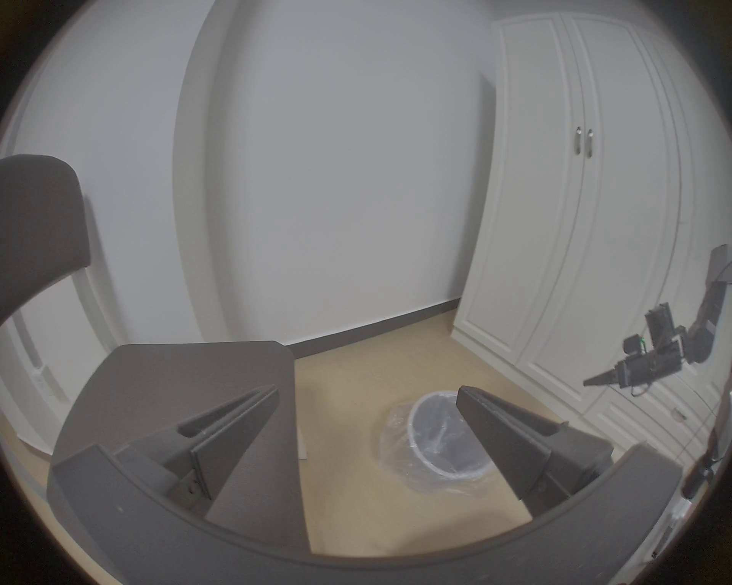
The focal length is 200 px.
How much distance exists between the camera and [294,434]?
178 millimetres

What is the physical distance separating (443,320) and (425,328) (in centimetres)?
18.5

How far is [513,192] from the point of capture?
0.649 m

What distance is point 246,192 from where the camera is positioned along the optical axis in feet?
1.613

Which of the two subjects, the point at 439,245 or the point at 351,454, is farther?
the point at 439,245

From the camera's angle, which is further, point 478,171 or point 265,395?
point 478,171

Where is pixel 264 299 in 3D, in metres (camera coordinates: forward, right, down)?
(0.659, -0.373, 0.024)

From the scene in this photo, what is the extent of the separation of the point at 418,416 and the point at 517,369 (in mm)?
661

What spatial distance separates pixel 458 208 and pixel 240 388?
120.8cm

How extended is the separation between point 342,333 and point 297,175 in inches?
26.92

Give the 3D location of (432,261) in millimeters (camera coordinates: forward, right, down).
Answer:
(1056, 363, -176)

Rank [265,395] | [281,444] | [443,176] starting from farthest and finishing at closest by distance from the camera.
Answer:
[443,176] > [281,444] > [265,395]

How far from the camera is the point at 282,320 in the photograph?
0.729m

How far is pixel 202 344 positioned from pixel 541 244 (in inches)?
41.25

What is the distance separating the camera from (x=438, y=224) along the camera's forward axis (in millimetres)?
962

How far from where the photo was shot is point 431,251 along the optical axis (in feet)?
3.347

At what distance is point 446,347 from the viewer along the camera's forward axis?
1006 millimetres

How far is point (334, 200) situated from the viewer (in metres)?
0.648

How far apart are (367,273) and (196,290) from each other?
0.641 meters

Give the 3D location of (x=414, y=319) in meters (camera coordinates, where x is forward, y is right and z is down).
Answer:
(1.187, 0.289, 0.163)

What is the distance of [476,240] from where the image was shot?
120.8 cm

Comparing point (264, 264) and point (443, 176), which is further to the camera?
point (443, 176)

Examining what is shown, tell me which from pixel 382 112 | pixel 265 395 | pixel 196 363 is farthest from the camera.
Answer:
pixel 382 112
